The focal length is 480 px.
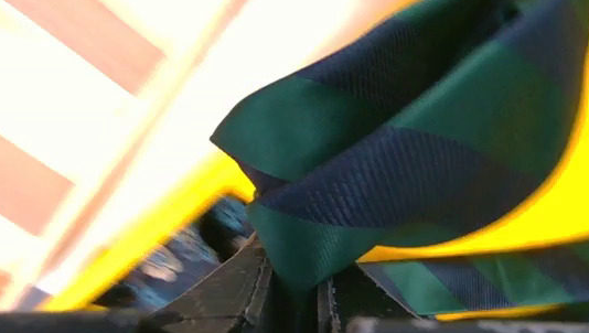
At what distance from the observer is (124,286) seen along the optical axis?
29.7 centimetres

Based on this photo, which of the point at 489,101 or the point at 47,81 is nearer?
the point at 489,101

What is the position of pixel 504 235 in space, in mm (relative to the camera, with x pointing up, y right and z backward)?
(-38, 115, -252)

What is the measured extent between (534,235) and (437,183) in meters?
0.175

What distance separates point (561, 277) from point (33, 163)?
0.995 ft

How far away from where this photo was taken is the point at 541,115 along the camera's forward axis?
0.123m

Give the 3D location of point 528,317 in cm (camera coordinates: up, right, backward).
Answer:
(-8.6, 13.4, -26.2)

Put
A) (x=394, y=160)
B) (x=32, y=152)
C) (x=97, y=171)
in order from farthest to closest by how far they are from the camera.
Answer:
(x=32, y=152) → (x=97, y=171) → (x=394, y=160)

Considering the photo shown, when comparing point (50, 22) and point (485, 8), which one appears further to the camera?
point (50, 22)

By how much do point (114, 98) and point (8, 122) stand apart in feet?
0.232

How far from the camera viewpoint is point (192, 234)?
0.914ft

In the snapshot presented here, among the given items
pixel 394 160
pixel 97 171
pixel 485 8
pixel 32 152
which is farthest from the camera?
pixel 32 152

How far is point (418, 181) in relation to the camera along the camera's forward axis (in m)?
0.105

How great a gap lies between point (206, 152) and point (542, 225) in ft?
0.617

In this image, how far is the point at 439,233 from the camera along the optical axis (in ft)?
0.392

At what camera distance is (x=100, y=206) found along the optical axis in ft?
0.983

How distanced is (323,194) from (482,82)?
1.83 inches

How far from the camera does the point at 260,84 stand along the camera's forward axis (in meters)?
0.249

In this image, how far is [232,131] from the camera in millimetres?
115

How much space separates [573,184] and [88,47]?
238 millimetres

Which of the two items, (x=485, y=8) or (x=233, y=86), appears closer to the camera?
(x=485, y=8)

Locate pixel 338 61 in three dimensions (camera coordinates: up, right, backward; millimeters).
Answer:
(25, 11, -115)

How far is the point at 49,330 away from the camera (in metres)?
0.034
